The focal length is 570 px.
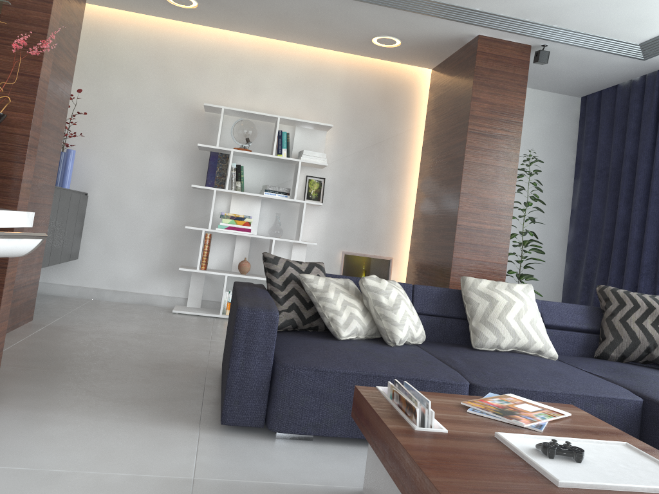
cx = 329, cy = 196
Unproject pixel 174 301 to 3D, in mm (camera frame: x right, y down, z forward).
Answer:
(-1386, 941, 5090)

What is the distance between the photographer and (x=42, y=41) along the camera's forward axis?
6.94ft

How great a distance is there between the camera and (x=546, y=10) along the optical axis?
3905 mm

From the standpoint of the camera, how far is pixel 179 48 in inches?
205

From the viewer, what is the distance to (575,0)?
3702mm

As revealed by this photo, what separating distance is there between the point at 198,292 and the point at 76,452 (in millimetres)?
3241

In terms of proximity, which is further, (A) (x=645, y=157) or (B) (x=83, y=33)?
(B) (x=83, y=33)

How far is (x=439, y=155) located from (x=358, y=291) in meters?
2.21

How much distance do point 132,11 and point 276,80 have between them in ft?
4.58

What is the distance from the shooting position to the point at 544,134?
18.7ft

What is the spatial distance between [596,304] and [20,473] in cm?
476

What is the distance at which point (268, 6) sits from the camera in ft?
14.7

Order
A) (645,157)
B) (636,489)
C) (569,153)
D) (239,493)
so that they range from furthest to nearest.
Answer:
(569,153) → (645,157) → (239,493) → (636,489)

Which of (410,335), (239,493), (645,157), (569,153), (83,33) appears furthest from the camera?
(569,153)

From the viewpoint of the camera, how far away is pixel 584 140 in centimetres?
559

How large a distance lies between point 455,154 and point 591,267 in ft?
6.07

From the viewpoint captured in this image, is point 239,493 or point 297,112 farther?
point 297,112

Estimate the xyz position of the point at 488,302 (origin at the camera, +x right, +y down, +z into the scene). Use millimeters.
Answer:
(888, 593, 3169)

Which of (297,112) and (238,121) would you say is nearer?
(238,121)

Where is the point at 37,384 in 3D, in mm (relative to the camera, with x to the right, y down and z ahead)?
(-1289, 834, 2511)

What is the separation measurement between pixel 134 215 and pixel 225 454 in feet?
11.2

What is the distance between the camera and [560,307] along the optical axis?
3.51m

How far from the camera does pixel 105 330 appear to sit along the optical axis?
3807 millimetres
